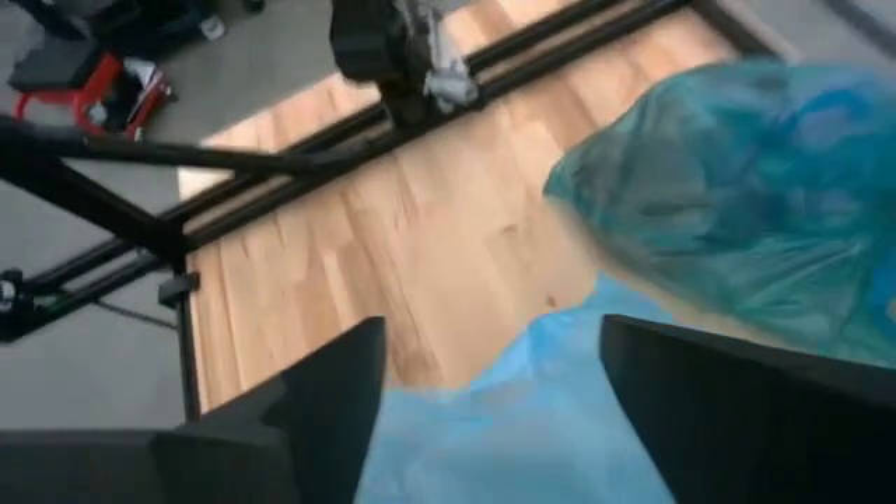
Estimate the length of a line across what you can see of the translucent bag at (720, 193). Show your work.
True size ≈ 21.0 cm
Endpoints: (720, 65), (720, 311)
Apparent size = 311 − 65 = 246 px
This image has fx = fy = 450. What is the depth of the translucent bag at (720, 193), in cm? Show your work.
Distance = focal length × true size / apparent size = 450 × 21.0 / 246 = 38.4 cm
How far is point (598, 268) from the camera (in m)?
0.455
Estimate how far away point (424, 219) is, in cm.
53.0
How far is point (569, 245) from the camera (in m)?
0.473
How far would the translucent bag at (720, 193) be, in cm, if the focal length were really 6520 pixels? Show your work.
Distance = focal length × true size / apparent size = 6520 × 21.0 / 246 = 556.6 cm
